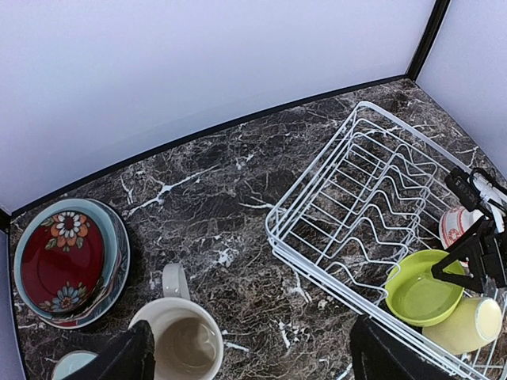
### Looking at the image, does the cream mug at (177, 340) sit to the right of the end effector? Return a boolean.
false

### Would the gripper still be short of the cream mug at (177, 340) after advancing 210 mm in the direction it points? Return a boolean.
false

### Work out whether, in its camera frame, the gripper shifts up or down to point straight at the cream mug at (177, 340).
down

